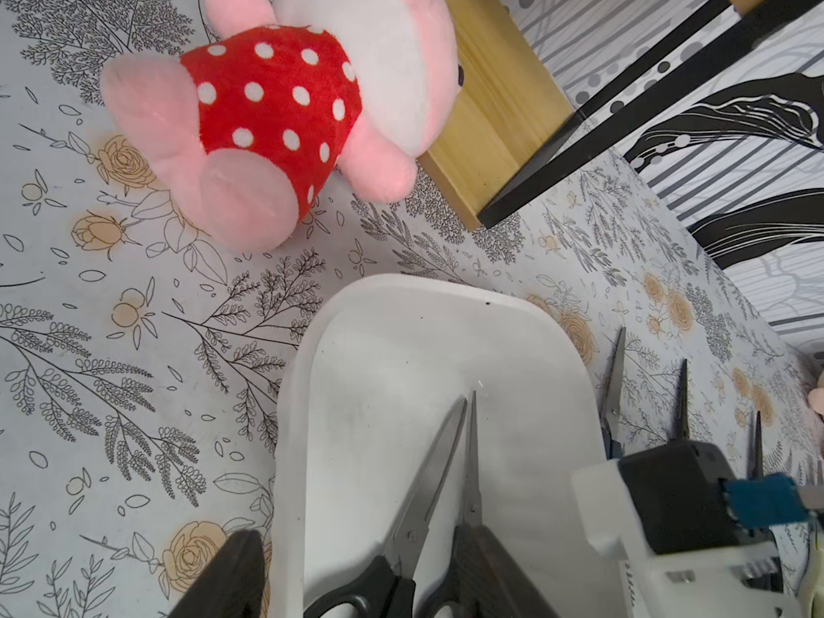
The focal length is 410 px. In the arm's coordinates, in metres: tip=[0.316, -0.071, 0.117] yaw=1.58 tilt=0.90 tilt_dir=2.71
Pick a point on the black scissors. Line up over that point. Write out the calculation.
Black scissors: at (381, 594)
Spot straight below the gripper: (245, 503)
Gap right in the picture ~ 0.067 m
Gap up in the picture ~ -0.041 m
Picture right, in the arm's axes = (cos(yaw), sin(yaw)) = (cos(1.58), sin(1.58)) = (-0.009, 1.000)
Picture up, in the arm's axes = (-sin(yaw), cos(yaw)) = (-1.000, -0.009)
Move = gap right * picture right + gap up * picture up = 0.067 * (-0.009, 1.000) + (-0.041) * (-1.000, -0.009) = (0.040, 0.067) m
Goal = tip + move = (0.316, -0.071) + (0.040, 0.067) = (0.356, -0.004) m
Length of the move = sqrt(0.040**2 + 0.067**2) = 0.078 m
Lined up before the move (within 0.02 m)? 0.078 >= 0.02, so no
